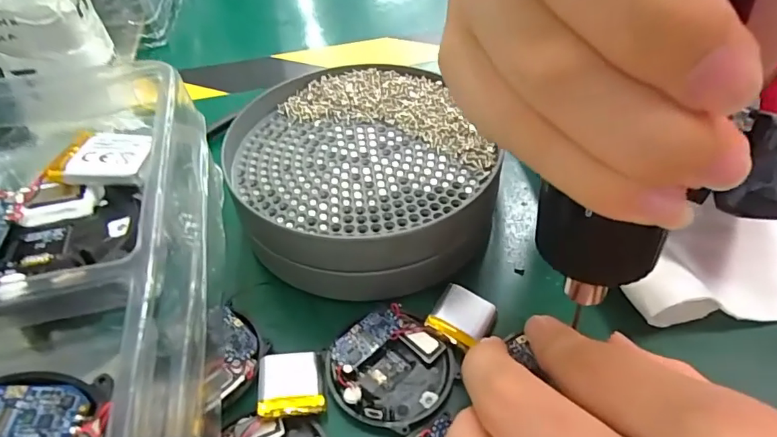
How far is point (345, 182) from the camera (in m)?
0.20
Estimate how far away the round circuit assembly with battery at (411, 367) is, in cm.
17.8
